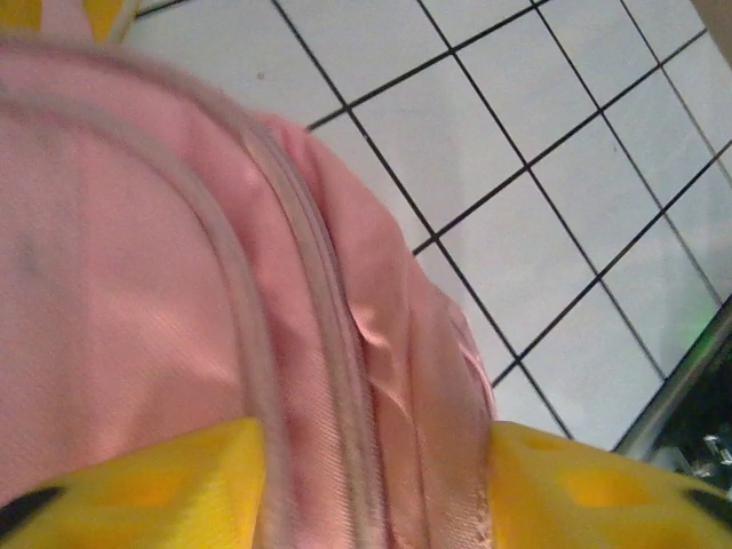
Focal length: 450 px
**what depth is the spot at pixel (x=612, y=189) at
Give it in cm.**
I'd estimate 36.0 centimeters.

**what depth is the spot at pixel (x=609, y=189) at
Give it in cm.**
I'd estimate 35.9 centimeters.

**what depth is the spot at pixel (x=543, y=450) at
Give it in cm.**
I'd estimate 7.6 centimeters.

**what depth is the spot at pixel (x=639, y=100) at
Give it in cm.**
I'd estimate 38.9 centimeters.

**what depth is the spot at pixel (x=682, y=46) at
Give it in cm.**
I'd estimate 42.2 centimeters.

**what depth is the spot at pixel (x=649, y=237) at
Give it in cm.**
I'd estimate 36.7 centimeters.

